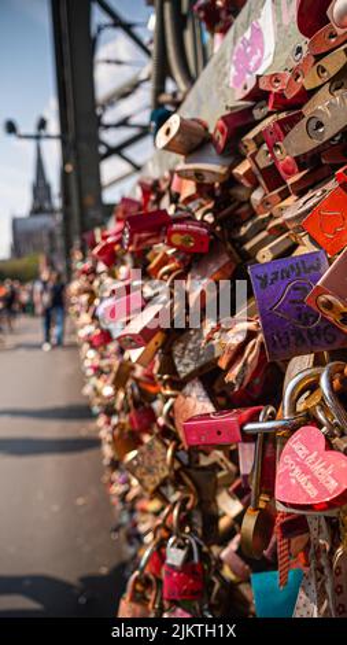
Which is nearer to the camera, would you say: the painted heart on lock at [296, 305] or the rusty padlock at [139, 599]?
the painted heart on lock
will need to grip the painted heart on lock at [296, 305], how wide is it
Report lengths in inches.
1.0 in
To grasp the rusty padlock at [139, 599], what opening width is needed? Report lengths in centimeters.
3.4 cm
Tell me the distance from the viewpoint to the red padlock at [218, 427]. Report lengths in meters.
0.429 m
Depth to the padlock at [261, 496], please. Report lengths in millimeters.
426 mm
